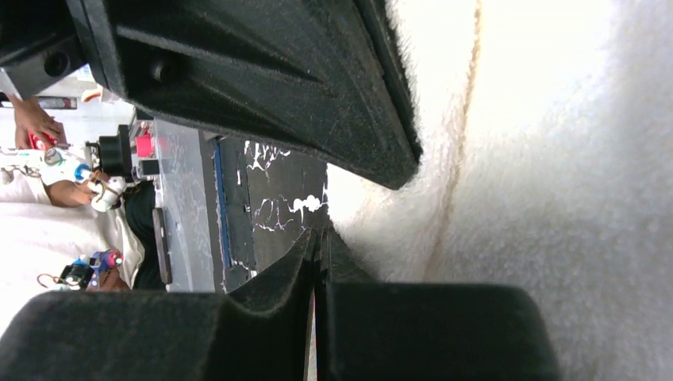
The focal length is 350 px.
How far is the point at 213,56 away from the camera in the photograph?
0.257ft

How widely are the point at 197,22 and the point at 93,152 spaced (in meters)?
1.001

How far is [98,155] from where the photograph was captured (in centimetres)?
88.0

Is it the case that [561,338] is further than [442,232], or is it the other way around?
[442,232]

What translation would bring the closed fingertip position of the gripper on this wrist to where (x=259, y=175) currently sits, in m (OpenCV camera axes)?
(-0.045, -0.030, 0.086)

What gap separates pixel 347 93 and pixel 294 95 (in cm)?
1.5

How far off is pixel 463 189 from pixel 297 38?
0.180 ft

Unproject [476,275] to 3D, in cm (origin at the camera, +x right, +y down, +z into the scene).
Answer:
(3.6, 2.1, 8.8)

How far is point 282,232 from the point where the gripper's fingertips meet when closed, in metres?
0.069

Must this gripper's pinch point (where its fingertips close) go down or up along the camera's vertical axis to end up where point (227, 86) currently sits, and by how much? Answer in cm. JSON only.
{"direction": "up", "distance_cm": 4.7}

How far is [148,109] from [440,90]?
0.076 m

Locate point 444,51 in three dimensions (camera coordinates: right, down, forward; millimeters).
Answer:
(26, -35, 84)

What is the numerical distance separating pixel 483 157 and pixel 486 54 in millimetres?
24

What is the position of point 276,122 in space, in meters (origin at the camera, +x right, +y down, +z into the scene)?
(-0.017, -0.020, 0.098)

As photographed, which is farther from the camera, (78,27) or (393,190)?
(393,190)

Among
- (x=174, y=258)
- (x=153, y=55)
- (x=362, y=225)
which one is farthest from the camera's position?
(x=174, y=258)

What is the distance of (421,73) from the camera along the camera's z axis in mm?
87

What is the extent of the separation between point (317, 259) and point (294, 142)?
0.037 m

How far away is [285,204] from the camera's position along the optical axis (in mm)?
205

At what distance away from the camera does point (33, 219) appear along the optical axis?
0.937 metres

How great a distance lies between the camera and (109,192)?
0.856 m

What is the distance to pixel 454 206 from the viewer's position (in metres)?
0.092

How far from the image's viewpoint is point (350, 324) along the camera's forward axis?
32 mm

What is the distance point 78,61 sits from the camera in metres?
0.083

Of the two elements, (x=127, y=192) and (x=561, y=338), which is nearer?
(x=561, y=338)

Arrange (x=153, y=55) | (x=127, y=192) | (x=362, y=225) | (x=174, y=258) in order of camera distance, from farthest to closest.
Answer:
(x=127, y=192)
(x=174, y=258)
(x=362, y=225)
(x=153, y=55)

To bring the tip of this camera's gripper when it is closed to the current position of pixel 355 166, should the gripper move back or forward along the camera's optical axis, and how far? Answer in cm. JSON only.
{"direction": "back", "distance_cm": 4.9}
